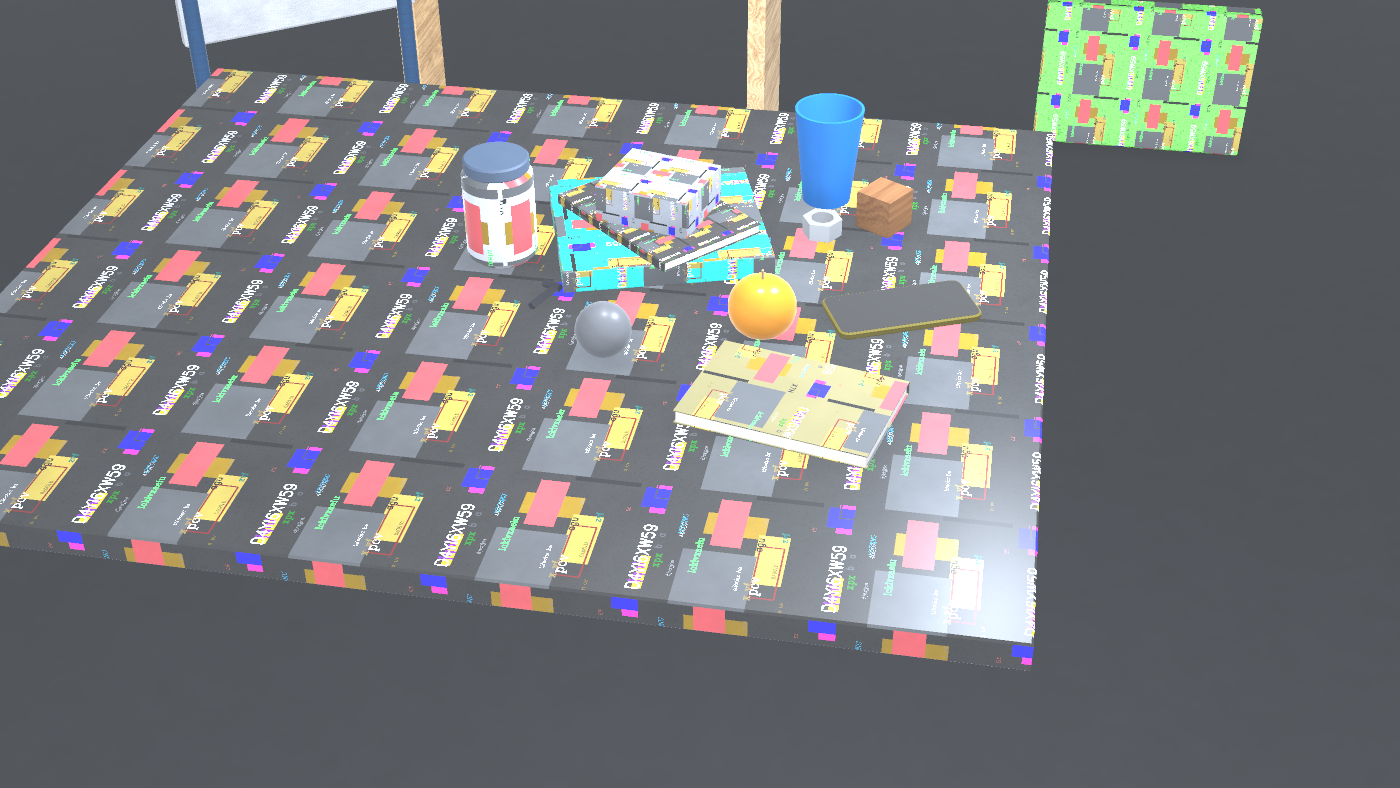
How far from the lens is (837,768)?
255.2 centimetres

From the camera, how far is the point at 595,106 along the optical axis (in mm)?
2228

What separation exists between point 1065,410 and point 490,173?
1.729 metres

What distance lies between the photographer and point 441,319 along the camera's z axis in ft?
5.961

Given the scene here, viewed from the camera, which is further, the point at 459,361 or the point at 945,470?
the point at 459,361

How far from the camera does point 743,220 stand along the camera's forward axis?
75.25 inches

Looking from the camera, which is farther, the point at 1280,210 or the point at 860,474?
the point at 1280,210

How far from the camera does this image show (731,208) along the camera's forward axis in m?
1.934

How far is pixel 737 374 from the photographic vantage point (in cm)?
170.6

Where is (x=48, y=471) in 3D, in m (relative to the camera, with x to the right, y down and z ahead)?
(-0.596, 0.071, 1.607)

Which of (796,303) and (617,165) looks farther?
(617,165)

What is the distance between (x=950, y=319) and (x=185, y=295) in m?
0.803

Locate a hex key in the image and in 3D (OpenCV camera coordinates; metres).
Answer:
[546, 293], at (-0.161, -0.105, 1.844)

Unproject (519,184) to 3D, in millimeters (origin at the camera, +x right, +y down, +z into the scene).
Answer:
(-190, -220, 1848)

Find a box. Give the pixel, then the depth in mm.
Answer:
(658, 193), 1871 mm

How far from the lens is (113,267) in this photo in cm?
190.5

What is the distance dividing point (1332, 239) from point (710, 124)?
211.2 centimetres

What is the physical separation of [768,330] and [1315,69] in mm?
3249

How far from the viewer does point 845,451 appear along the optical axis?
63.13 inches
